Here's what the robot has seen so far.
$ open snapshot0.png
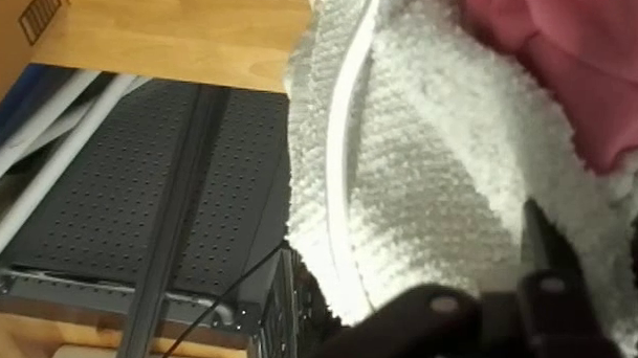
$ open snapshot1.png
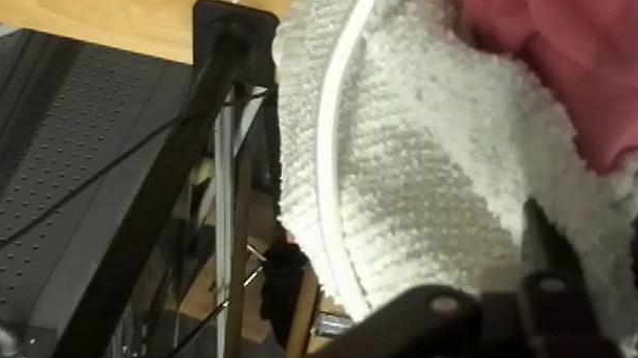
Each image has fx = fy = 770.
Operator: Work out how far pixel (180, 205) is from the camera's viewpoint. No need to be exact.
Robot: 2.1 m
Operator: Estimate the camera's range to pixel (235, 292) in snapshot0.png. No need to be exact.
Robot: 1.4 m
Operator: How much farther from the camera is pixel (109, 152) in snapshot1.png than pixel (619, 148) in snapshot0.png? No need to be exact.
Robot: 1.3 m
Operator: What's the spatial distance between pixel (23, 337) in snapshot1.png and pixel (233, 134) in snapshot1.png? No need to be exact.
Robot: 0.8 m
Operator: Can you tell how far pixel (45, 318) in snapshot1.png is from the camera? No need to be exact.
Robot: 1.2 m
